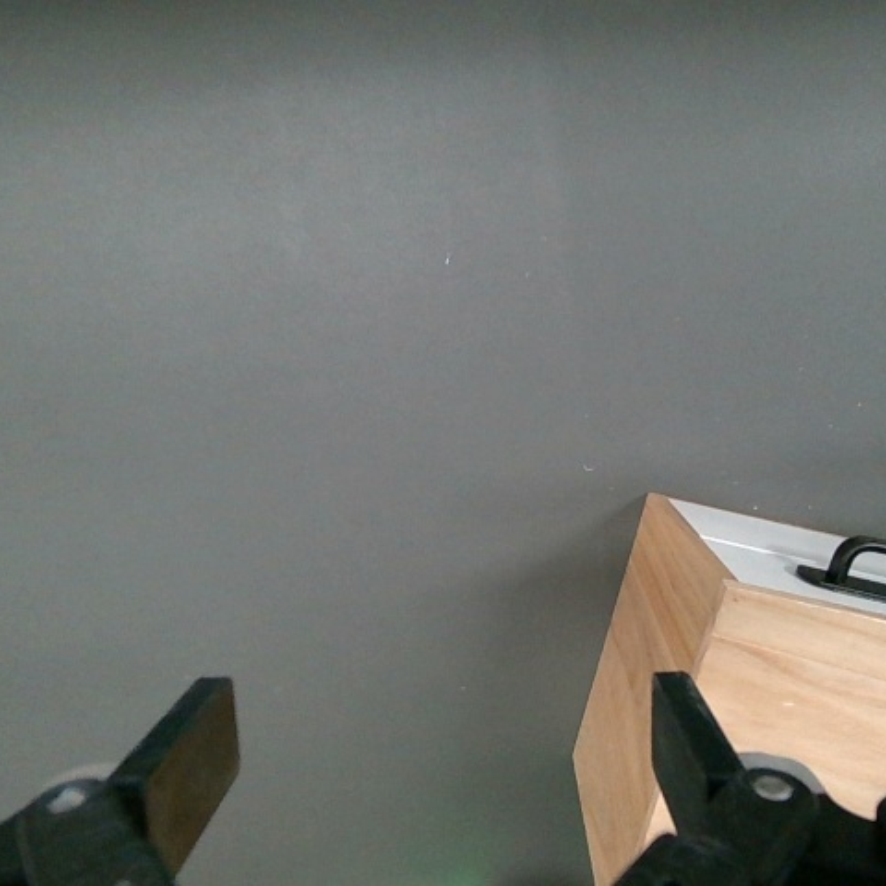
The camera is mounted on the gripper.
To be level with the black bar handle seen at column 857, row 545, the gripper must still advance 27.9 cm.
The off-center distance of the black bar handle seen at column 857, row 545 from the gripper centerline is 23.8 cm right.
